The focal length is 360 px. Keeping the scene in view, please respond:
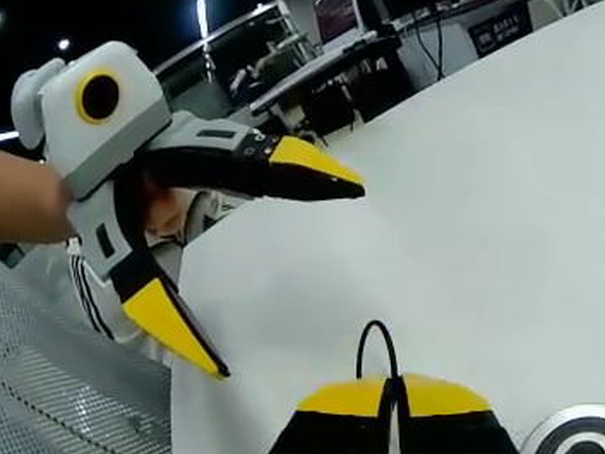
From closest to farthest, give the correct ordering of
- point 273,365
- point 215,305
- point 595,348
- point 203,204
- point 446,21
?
point 595,348
point 273,365
point 215,305
point 203,204
point 446,21

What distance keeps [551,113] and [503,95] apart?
10.3cm

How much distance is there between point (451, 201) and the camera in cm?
24.0

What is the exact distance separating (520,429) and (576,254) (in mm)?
92

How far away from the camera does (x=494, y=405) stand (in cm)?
11.1

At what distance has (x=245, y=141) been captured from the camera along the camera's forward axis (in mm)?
185

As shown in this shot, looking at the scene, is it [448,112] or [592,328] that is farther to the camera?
[448,112]

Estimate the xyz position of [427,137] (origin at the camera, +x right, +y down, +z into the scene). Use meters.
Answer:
(0.129, -0.094, 0.356)

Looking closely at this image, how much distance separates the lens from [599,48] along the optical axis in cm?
31.7

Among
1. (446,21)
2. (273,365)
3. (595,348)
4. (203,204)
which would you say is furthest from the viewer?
(446,21)

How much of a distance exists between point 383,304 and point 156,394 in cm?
18.8

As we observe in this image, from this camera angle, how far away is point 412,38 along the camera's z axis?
181.6cm

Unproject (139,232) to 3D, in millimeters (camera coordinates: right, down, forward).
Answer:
(-87, 4, 179)

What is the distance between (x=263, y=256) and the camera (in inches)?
13.31

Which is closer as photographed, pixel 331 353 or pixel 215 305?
pixel 331 353

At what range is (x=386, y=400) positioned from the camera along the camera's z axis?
0.285 feet

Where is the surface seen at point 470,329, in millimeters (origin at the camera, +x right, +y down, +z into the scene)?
(74, 48, 147)

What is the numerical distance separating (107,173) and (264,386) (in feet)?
0.481

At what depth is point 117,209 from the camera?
0.572 feet

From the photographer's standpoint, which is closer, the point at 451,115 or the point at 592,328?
the point at 592,328

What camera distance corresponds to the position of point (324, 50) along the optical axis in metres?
0.828

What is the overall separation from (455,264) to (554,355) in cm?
8.4

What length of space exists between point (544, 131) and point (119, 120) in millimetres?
305
